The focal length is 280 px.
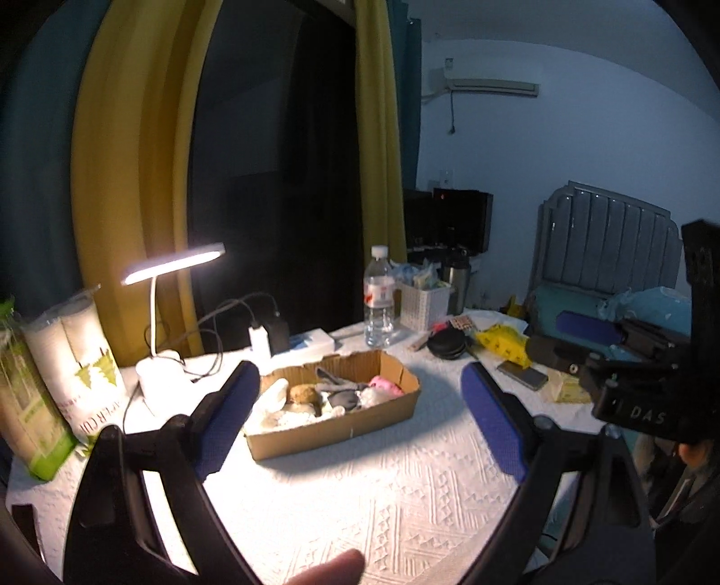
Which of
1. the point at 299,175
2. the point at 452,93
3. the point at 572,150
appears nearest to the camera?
the point at 299,175

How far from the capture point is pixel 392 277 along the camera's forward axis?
0.573 meters

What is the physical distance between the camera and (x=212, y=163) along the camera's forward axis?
2.342 ft

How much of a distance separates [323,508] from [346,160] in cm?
120.4

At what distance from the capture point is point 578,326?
164 mm

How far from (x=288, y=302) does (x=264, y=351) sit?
1.891 feet

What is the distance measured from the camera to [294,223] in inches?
40.14

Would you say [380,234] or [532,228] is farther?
[532,228]

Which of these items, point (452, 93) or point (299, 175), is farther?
point (452, 93)

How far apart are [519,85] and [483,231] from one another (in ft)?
4.337

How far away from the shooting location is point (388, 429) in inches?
15.02

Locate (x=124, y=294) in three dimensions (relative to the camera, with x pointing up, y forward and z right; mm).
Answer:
(-7, 421, -483)

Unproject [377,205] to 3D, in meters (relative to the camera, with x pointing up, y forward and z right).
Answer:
(0.359, 1.119, 0.085)

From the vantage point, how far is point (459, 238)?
1.894m

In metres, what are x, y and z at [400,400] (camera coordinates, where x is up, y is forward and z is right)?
(-0.154, 0.365, 0.061)

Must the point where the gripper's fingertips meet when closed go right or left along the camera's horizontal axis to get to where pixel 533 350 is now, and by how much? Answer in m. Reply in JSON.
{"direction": "right", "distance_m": 0.110}

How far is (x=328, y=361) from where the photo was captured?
1.471ft

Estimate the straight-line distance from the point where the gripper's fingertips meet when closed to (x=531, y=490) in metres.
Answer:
0.097

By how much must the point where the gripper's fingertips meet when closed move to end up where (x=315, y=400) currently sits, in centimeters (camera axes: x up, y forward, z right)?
(-13.1, 26.2, -6.3)

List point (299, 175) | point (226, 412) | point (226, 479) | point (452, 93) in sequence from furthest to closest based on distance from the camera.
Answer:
point (452, 93), point (299, 175), point (226, 479), point (226, 412)

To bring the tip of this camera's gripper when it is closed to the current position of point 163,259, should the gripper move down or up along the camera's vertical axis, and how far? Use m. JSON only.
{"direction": "up", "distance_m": 0.071}

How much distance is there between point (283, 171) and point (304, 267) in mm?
392

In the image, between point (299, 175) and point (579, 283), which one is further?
point (579, 283)

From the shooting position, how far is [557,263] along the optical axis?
176.1 centimetres

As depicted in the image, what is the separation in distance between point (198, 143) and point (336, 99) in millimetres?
713

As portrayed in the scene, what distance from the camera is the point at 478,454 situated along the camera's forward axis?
0.320 m

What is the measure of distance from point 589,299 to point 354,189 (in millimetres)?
1986
